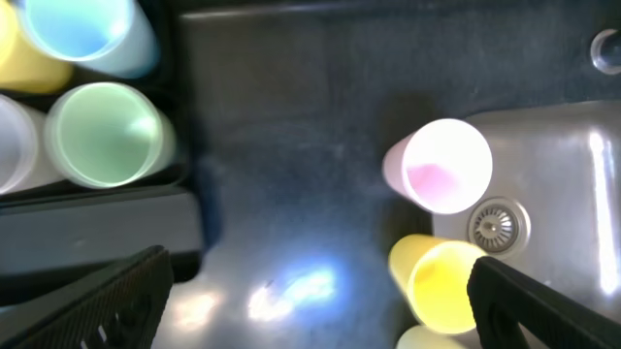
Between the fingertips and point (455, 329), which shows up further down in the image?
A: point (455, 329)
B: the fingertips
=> A
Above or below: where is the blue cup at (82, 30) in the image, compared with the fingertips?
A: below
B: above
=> B
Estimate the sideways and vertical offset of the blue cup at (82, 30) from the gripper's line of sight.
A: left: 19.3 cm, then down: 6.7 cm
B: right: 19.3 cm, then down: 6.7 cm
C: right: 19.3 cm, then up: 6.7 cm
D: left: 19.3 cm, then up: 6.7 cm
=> D
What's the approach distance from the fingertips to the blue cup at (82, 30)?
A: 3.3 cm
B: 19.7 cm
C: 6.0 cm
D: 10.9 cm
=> B
